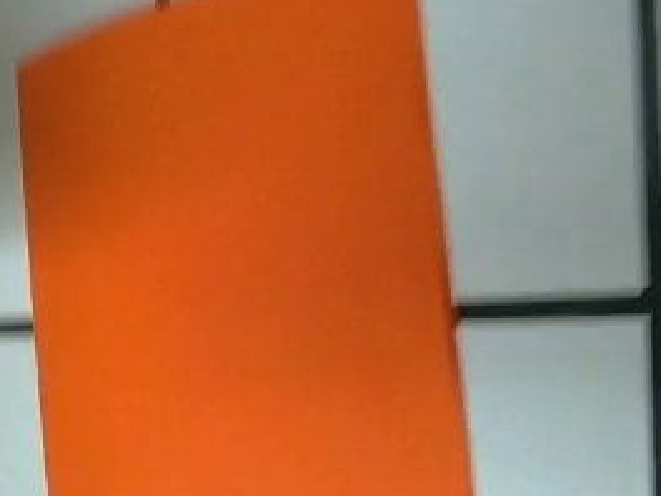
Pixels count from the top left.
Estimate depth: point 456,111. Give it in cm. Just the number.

17.3

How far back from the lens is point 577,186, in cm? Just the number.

16.0

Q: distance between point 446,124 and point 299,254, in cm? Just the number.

3.7

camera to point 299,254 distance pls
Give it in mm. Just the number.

187

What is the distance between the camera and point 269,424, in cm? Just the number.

18.7

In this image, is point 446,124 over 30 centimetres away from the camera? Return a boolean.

false

